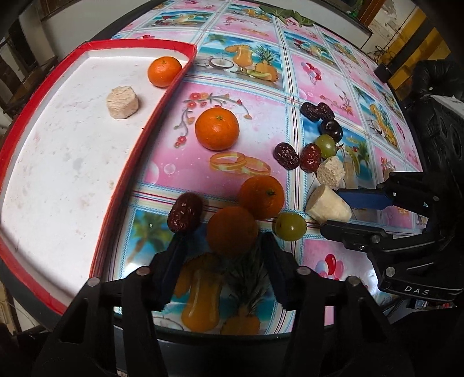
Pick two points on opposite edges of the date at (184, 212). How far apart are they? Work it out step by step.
Physical size ≈ 2.3 cm
Edges: (171, 208), (201, 219)
Size in pixels = sqrt((201 - 171)^2 + (219 - 208)^2) = 32 px
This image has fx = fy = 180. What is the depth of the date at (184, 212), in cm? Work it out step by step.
Depth = focal length * physical size / size in pixels = 180 * 2.3 / 32 = 12.9 cm
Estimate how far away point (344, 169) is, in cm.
17.5
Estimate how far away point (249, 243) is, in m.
0.11
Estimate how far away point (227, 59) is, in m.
0.20
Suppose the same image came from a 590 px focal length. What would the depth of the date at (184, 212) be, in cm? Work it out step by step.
Depth = focal length * physical size / size in pixels = 590 * 2.3 / 32 = 42.4 cm
